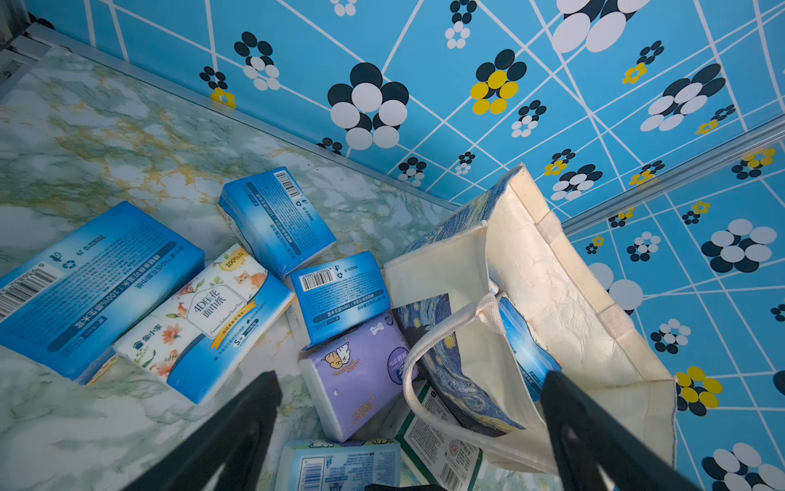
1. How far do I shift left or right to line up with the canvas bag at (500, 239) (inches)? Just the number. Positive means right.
5.8
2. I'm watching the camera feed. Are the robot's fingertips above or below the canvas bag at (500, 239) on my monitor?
below
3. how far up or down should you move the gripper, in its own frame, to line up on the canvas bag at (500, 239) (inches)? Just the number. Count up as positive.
-4.5
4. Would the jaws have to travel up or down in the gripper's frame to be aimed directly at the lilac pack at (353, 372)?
down
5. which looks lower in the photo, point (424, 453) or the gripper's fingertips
point (424, 453)
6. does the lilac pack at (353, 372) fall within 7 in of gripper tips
no
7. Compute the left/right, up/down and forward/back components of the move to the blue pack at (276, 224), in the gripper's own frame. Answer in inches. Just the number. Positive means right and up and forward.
-6.8, -2.7, 10.5
